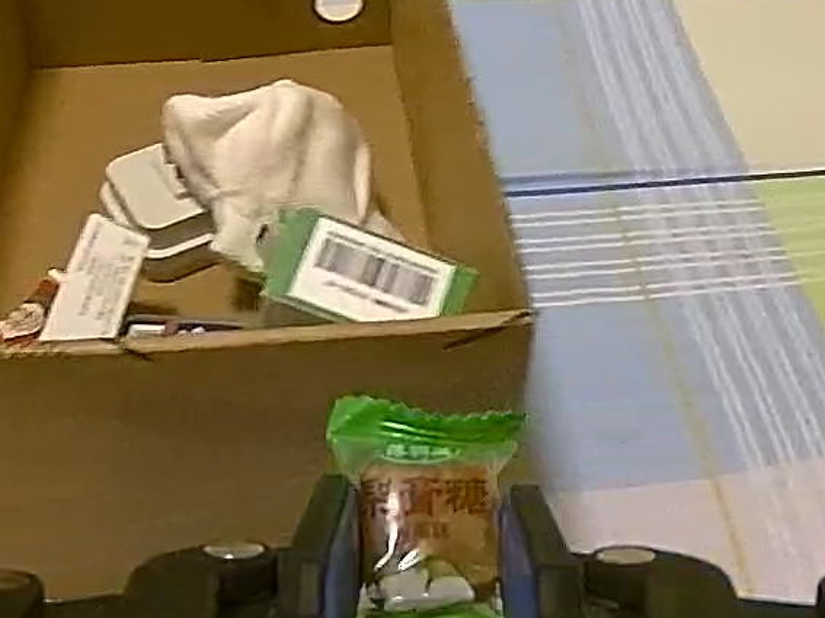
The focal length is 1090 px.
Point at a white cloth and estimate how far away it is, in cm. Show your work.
Position in the image: (275, 149)
Opposite edges: (191, 193), (364, 139)
Size in the image = sqrt((364 - 191)^2 + (193 - 139)^2) = 181 px
Real size: about 7.8 cm
Distance from the camera = focal length * real size / size in the image = 1090 * 7.8 / 181 = 47.0 cm
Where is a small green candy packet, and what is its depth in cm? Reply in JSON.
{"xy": [421, 470], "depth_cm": 15.6}
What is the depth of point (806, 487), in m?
0.40
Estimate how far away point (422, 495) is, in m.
0.15
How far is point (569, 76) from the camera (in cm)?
59.8
